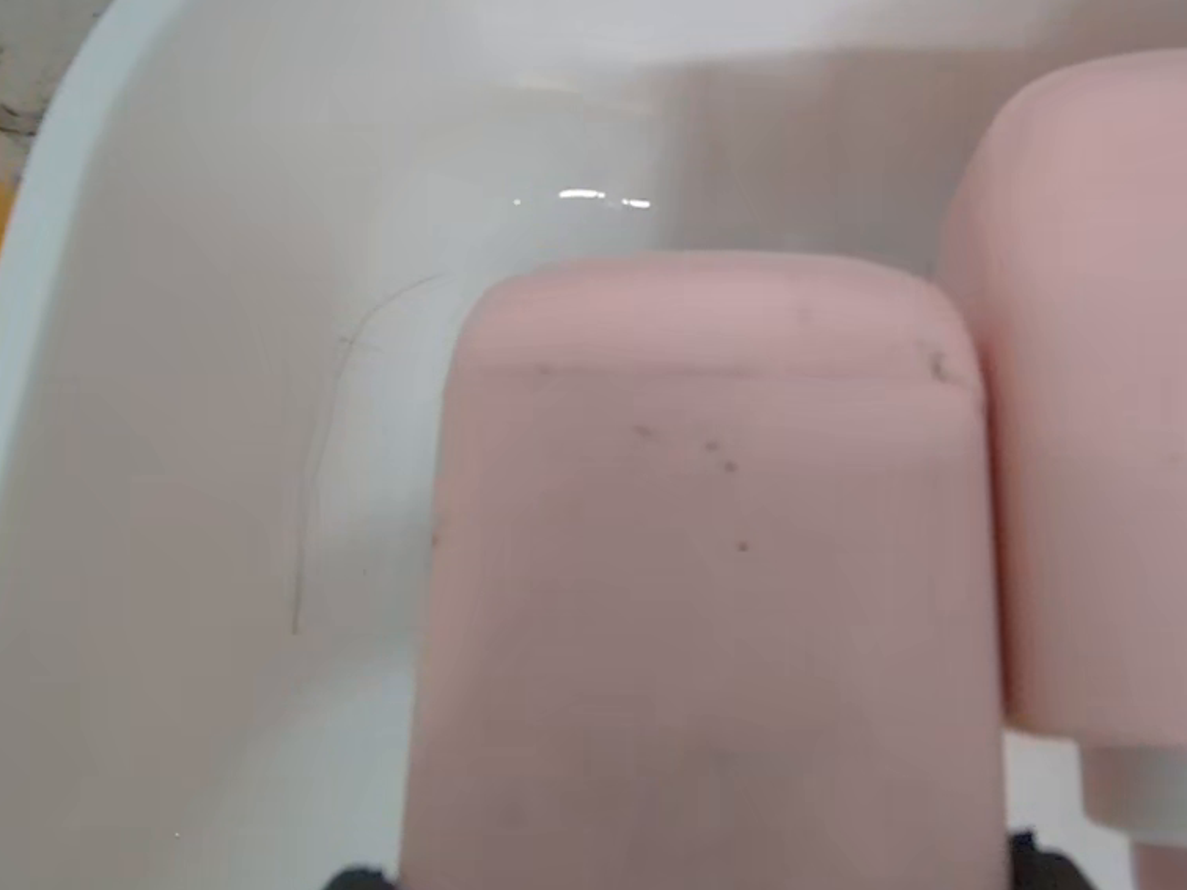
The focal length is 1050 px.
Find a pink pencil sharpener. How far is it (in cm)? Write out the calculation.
Pixel: (705, 662)
Opposite edges: (412, 742), (1003, 734)
Span in pixels = sqrt((1003 - 412)**2 + (742 - 734)**2) = 591 px
True span ~ 4.9 cm
Distance = focal length * true span / span in pixels = 1050 * 4.9 / 591 = 8.7 cm
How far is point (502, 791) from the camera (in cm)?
8.6
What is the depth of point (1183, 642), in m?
0.089
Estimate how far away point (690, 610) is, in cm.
8.9
